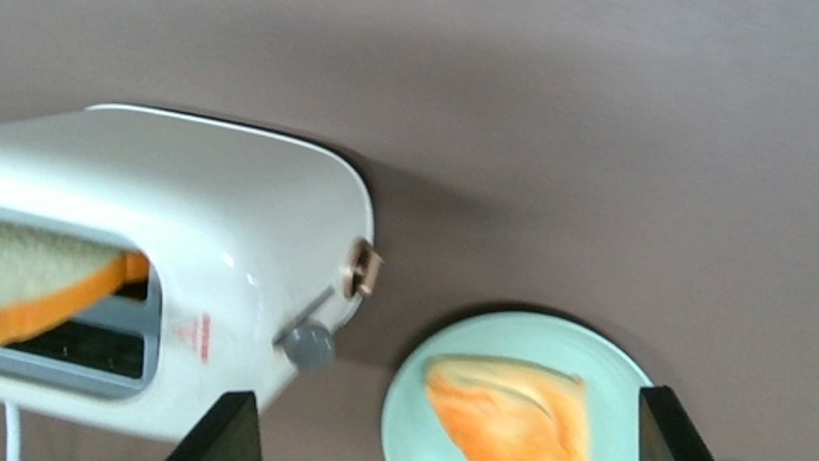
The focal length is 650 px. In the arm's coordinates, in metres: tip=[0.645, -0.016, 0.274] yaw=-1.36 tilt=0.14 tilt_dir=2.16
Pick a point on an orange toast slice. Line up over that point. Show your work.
Orange toast slice: pixel (513, 430)
Spot straight below the gripper: (538, 167)
Gap right in the image ≈ -0.013 m
Gap up in the image ≈ -0.163 m
Image right, in the arm's axes = (cos(yaw), sin(yaw)) = (cos(-1.36), sin(-1.36)) = (0.209, -0.978)
Image up, in the arm's axes = (-sin(yaw), cos(yaw)) = (0.978, 0.209)
Move = gap right × image right + gap up × image up = -0.013 × (0.209, -0.978) + (-0.163) × (0.978, 0.209) = (-0.162, -0.021) m
Goal = tip + move = (0.645, -0.016) + (-0.162, -0.021) = (0.483, -0.037) m
Length of the move = √((-0.162)² + (-0.021)²) = 0.163 m
Already lined up (within 0.02 m)? 0.163 ≥ 0.02, so no
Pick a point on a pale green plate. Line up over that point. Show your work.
Pale green plate: pixel (622, 381)
Spot straight below the gripper: (538, 167)
Gap right in the image ≈ 0.057 m
Gap up in the image ≈ -0.147 m
Image right, in the arm's axes = (cos(yaw), sin(yaw)) = (cos(-1.36), sin(-1.36)) = (0.209, -0.978)
Image up, in the arm's axes = (-sin(yaw), cos(yaw)) = (0.978, 0.209)
Move = gap right × image right + gap up × image up = 0.057 × (0.209, -0.978) + (-0.147) × (0.978, 0.209) = (-0.132, -0.086) m
Goal = tip + move = (0.645, -0.016) + (-0.132, -0.086) = (0.513, -0.102) m
Length of the move = √((-0.132)² + (-0.086)²) = 0.158 m
Already lined up (within 0.02 m)? 0.158 ≥ 0.02, so no
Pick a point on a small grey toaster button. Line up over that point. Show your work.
Small grey toaster button: pixel (306, 344)
Spot straight below the gripper: (538, 167)
Gap right in the image ≈ -0.102 m
Gap up in the image ≈ -0.060 m
Image right, in the arm's axes = (cos(yaw), sin(yaw)) = (cos(-1.36), sin(-1.36)) = (0.209, -0.978)
Image up, in the arm's axes = (-sin(yaw), cos(yaw)) = (0.978, 0.209)
Move = gap right × image right + gap up × image up = -0.102 × (0.209, -0.978) + (-0.060) × (0.978, 0.209) = (-0.080, 0.087) m
Goal = tip + move = (0.645, -0.016) + (-0.080, 0.087) = (0.565, 0.071) m
Length of the move = √((-0.080)² + 0.087²) = 0.118 m
Already lined up (within 0.02 m)? 0.118 ≥ 0.02, so no
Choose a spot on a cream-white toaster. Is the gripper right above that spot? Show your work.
Cream-white toaster: pixel (154, 246)
Spot straight below the gripper: (538, 167)
Gap right in the image ≈ -0.162 m
Gap up in the image ≈ -0.006 m
Image right, in the arm's axes = (cos(yaw), sin(yaw)) = (cos(-1.36), sin(-1.36)) = (0.209, -0.978)
Image up, in the arm's axes = (-sin(yaw), cos(yaw)) = (0.978, 0.209)
Move = gap right × image right + gap up × image up = -0.162 × (0.209, -0.978) + (-0.006) × (0.978, 0.209) = (-0.040, 0.157) m
Goal = tip + move = (0.645, -0.016) + (-0.040, 0.157) = (0.605, 0.141) m
Length of the move = √((-0.040)² + 0.157²) = 0.162 m
Lined up (within 0.02 m)? 0.162 ≥ 0.02, so no
